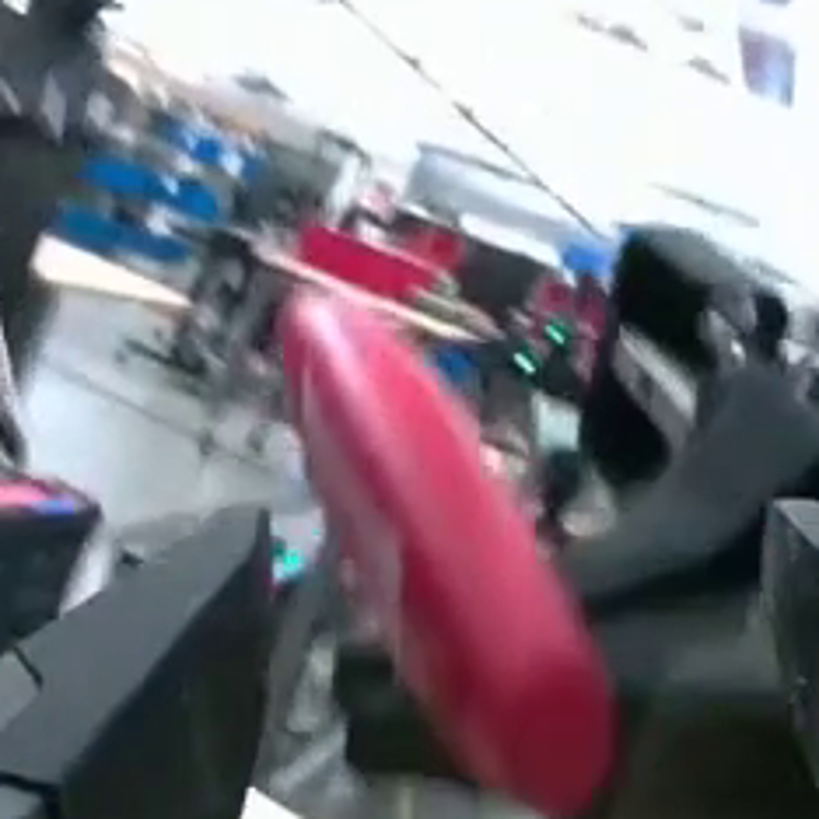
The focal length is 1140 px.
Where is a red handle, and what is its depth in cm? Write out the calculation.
Pixel: (425, 547)
Endpoints: (359, 599), (523, 505)
Apparent size = √((523 - 359)² + (599 - 505)²) = 189 px
Actual size ≈ 2.0 cm
Depth = focal length × actual size / apparent size = 1140 × 2.0 / 189 = 12.1 cm
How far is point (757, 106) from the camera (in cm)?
510.6
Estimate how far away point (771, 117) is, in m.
5.113
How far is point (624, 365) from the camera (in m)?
0.234
